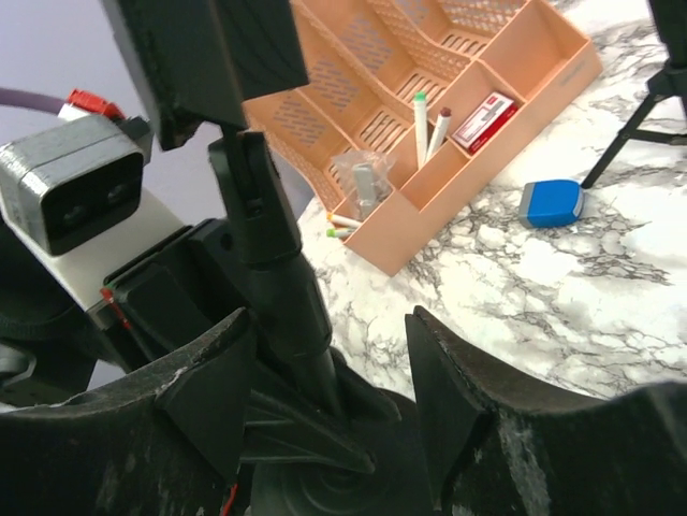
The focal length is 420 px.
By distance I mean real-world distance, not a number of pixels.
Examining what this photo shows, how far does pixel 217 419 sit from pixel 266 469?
0.143m

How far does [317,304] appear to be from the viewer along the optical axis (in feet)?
0.483

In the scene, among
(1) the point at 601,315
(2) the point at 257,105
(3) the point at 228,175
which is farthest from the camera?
(2) the point at 257,105

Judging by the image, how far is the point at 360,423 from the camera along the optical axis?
187mm

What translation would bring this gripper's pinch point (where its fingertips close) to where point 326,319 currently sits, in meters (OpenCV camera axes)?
(-0.002, 0.002, 0.007)

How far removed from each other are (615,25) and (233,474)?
576mm

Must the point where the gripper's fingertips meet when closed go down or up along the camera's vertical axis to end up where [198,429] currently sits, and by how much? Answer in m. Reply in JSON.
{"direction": "down", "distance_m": 0.017}

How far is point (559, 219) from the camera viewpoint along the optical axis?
386 millimetres

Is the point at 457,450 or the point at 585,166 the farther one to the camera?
the point at 585,166

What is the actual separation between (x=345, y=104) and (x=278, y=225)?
0.623 metres

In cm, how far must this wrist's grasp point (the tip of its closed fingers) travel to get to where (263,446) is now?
8.2

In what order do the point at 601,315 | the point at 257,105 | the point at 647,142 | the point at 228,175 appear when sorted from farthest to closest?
the point at 257,105
the point at 647,142
the point at 601,315
the point at 228,175

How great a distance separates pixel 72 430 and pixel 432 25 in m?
0.752

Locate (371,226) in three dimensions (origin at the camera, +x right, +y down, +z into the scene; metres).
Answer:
(0.028, -0.038, 0.466)

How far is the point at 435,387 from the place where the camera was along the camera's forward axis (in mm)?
98

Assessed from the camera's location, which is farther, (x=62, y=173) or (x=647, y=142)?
(x=647, y=142)

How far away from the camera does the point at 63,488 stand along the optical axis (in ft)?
0.177

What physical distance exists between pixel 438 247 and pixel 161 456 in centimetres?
44.4

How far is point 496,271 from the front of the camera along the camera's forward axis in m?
0.422

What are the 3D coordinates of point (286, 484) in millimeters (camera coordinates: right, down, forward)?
(-31, 114, 215)

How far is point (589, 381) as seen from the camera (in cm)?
31.9

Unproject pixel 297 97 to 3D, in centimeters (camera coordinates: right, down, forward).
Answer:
(-7.8, -26.1, 67.0)

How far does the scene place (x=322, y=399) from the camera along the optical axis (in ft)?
0.568

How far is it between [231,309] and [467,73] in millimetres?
399

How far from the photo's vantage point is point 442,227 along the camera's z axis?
500 millimetres

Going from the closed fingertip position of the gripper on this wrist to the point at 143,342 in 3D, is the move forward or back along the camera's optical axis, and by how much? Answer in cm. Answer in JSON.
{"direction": "forward", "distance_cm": 2.2}
